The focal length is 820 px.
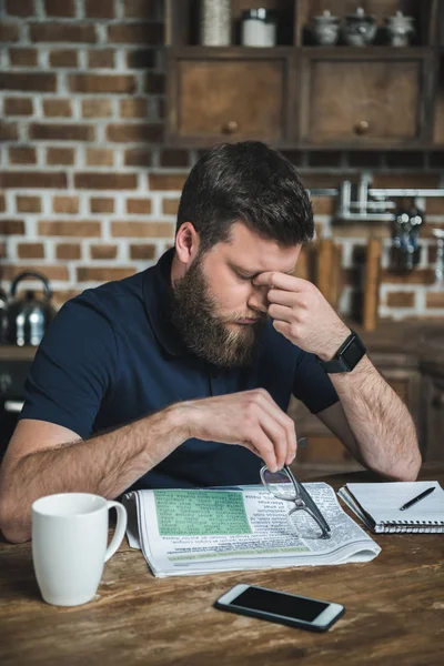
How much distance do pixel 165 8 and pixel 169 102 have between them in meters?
0.32

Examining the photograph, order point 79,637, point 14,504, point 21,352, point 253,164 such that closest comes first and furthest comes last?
point 79,637
point 14,504
point 253,164
point 21,352

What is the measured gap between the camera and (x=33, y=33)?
308 centimetres

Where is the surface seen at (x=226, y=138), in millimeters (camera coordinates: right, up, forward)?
(18, 689, 2902)

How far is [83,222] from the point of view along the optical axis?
10.4ft

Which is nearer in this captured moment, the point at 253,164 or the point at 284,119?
the point at 253,164

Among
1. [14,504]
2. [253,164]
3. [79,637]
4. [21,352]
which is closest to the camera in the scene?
[79,637]

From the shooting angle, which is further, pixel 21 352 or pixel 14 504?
pixel 21 352

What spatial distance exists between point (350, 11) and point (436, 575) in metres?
2.45

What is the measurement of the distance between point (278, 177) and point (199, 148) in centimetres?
151

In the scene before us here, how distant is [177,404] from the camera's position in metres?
1.27

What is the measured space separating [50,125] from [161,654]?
8.55 feet

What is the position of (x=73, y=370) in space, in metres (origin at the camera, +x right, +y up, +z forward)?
(-0.26, -0.07, 1.44)

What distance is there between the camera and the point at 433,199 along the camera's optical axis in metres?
3.17

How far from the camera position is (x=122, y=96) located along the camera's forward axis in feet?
10.2

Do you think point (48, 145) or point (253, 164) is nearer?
point (253, 164)

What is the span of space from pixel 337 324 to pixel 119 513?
664mm

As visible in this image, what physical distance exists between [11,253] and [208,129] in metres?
0.91

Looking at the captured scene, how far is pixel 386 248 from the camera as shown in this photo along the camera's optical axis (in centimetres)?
319

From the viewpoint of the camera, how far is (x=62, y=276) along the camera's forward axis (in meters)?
3.19

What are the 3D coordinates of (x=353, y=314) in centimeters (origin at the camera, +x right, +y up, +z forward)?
(52, 7, 322)

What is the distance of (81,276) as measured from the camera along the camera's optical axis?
3.19 meters

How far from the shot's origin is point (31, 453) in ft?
4.22
